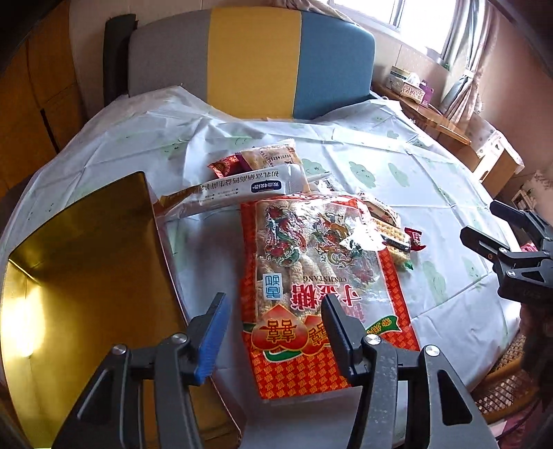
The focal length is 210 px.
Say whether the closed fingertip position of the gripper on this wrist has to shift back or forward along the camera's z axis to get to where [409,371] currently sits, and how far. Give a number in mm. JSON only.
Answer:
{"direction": "back", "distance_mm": 72}

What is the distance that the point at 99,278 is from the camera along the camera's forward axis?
17.5 centimetres

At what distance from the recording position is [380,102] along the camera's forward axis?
2.311 feet

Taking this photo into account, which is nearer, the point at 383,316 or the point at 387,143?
the point at 383,316

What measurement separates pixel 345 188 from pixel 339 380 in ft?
0.832

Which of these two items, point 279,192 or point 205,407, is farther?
point 279,192

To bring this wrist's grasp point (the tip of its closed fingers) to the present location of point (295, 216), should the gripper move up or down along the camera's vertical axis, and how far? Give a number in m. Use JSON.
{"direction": "up", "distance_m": 0.058}

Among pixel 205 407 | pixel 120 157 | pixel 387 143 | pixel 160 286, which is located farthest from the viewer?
pixel 387 143

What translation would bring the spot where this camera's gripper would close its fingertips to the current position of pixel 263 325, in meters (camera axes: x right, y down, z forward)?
(-0.007, 0.026, 0.013)

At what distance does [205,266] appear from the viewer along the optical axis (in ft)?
0.664

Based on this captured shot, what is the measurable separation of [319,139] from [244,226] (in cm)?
27.1

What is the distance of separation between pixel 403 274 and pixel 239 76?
883 millimetres

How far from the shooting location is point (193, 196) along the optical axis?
21.6 centimetres

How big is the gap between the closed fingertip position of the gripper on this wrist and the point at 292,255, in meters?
0.052

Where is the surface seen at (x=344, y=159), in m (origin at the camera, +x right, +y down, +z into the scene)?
(0.123, -0.146, 0.343)

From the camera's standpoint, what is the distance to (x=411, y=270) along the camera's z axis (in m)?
0.228

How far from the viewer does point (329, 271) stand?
0.175m

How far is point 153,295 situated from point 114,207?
0.414 ft

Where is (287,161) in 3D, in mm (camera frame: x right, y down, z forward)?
(15, -95, 241)

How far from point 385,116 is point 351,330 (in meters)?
0.908

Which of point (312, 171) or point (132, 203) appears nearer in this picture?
point (132, 203)

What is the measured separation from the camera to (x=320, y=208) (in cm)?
20.9

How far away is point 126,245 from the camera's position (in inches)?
7.91

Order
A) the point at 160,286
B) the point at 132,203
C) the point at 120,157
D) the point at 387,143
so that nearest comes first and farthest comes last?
the point at 160,286
the point at 132,203
the point at 120,157
the point at 387,143

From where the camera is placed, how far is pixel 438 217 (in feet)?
0.985

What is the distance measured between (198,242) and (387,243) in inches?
8.42

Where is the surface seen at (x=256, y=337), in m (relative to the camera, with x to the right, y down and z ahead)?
(-0.013, 0.069, 0.141)
